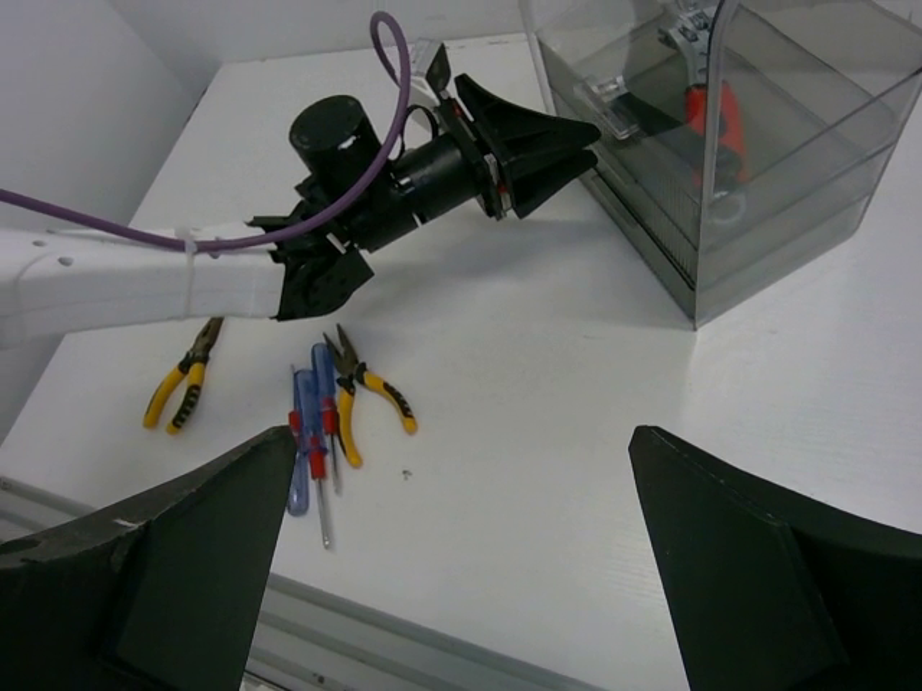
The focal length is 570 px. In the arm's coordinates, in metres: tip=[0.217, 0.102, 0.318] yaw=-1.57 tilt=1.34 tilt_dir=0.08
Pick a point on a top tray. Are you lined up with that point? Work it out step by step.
Top tray: at (749, 216)
Spot straight below the gripper: (606, 571)
Offset right in the picture ≈ 0.134 m
Offset up in the picture ≈ 0.202 m
Picture right, in the arm's axes = (cos(yaw), sin(yaw)) = (cos(-1.57), sin(-1.57)) = (0.001, -1.000)
Picture up, in the arm's axes = (-sin(yaw), cos(yaw)) = (1.000, 0.001)
Move = offset right * picture right + offset up * picture up = 0.134 * (0.001, -1.000) + 0.202 * (1.000, 0.001) = (0.202, -0.134) m
Target = tip + move = (0.217, 0.102) + (0.202, -0.134) = (0.419, -0.032) m
Length of the move = sqrt(0.202^2 + (-0.134)^2) = 0.242 m
Lined up (within 0.02 m)? 0.242 >= 0.02, so no
